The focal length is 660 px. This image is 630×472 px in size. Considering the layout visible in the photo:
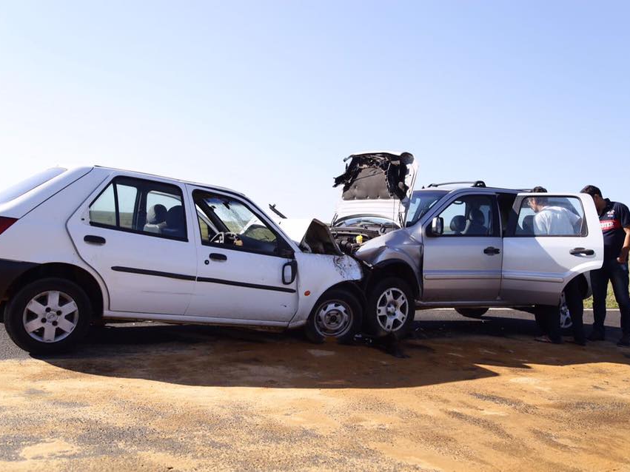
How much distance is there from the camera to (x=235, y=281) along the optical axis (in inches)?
279

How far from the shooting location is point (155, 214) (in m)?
6.85

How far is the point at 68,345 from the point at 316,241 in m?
3.15

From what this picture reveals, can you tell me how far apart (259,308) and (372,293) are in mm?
1630

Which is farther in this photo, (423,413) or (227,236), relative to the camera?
(227,236)

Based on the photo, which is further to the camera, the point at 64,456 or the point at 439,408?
the point at 439,408

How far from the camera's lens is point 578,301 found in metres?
9.40

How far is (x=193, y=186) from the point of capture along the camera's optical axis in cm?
724

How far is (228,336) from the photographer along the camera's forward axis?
8.00 m

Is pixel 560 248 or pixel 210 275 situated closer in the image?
pixel 210 275

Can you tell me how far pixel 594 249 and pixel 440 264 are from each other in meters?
2.26

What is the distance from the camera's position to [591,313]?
42.6 ft

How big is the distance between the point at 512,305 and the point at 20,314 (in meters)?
6.48

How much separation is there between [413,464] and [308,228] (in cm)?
418

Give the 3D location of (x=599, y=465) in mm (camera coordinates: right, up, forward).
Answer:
(1891, -1529, 4358)

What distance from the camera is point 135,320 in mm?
6642

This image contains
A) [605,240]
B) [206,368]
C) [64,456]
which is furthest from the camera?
[605,240]

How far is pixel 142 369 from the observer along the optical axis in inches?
243

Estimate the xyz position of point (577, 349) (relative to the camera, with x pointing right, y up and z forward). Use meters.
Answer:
(3.58, -1.55, 8.94)

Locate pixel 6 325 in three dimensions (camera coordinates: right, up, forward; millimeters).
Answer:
(-2814, -814, 6069)

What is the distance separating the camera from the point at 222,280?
699 centimetres

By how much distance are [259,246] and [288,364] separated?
141cm

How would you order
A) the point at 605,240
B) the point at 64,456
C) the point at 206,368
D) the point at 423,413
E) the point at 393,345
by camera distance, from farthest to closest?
the point at 605,240 → the point at 393,345 → the point at 206,368 → the point at 423,413 → the point at 64,456
